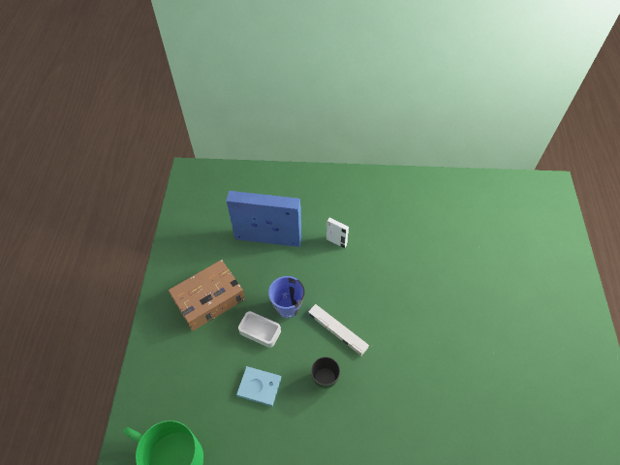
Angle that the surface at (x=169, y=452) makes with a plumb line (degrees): 90
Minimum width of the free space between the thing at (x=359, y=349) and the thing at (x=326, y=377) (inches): 2.0
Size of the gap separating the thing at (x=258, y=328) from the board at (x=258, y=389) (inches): 1.8
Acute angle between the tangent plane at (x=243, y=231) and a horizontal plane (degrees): 90
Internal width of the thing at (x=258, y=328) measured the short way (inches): 1.3
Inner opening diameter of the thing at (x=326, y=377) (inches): 1.8
